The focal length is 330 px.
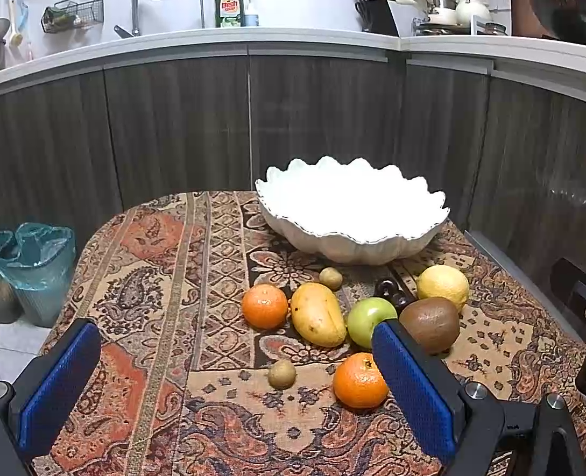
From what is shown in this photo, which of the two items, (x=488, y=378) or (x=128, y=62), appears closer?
(x=488, y=378)

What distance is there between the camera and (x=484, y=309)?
0.343 metres

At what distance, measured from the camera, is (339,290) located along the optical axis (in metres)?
0.380

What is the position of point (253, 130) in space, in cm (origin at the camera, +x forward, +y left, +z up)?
(86.9, 10.2, 29.4)

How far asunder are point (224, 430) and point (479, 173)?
643 millimetres

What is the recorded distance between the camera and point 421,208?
1.620 ft

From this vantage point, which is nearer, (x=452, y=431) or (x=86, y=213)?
(x=452, y=431)

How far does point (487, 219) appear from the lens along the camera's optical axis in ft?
1.928

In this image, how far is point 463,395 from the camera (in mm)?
71

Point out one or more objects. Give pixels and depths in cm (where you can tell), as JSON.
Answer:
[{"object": "green apple", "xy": [369, 319]}, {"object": "yellow mango", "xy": [317, 314], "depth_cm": 30.2}, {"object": "empty white scalloped bowl", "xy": [353, 232]}, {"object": "large brown kiwi", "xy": [429, 323], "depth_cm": 27.6}, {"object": "patterned cloth", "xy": [185, 399], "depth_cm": 23.6}, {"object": "lemon", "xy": [444, 285], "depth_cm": 31.7}]

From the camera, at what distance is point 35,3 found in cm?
87.0

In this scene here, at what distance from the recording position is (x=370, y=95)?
0.868m

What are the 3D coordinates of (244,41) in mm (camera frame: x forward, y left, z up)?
(741, 109, 507)

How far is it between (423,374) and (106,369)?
27.1cm

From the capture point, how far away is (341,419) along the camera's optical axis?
0.763 ft

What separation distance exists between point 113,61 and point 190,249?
645 mm

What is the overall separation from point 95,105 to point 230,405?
2.850 feet

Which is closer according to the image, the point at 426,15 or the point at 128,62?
the point at 128,62
